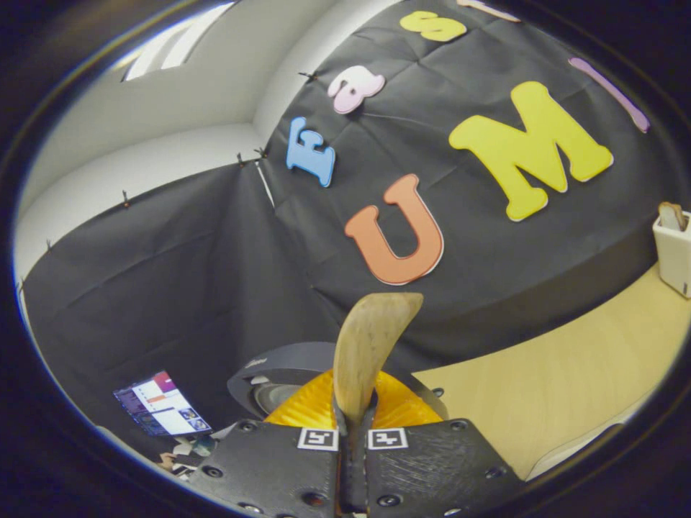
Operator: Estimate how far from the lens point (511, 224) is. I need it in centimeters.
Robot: 49.5cm
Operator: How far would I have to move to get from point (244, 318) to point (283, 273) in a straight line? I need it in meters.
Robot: 0.288m
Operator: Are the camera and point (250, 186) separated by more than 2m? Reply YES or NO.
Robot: NO
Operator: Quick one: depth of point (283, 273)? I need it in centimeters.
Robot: 104.4cm
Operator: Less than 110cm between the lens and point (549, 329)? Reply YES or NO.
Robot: YES
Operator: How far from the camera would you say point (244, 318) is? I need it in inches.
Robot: 36.4in
